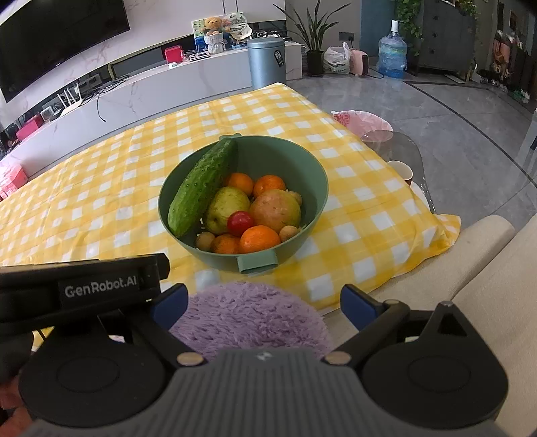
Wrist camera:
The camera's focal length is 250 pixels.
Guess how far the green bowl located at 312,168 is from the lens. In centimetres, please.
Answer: Its depth is about 26.9 cm.
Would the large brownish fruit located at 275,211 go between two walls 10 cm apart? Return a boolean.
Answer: True
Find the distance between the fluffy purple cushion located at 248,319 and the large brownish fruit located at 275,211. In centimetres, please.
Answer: Estimated: 12.3 cm.
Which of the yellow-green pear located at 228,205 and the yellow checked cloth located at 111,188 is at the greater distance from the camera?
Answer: That's the yellow checked cloth.
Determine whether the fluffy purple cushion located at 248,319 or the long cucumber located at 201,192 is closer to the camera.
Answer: That's the fluffy purple cushion.
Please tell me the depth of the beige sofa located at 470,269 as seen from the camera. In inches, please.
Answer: Depth: 9.7 in.
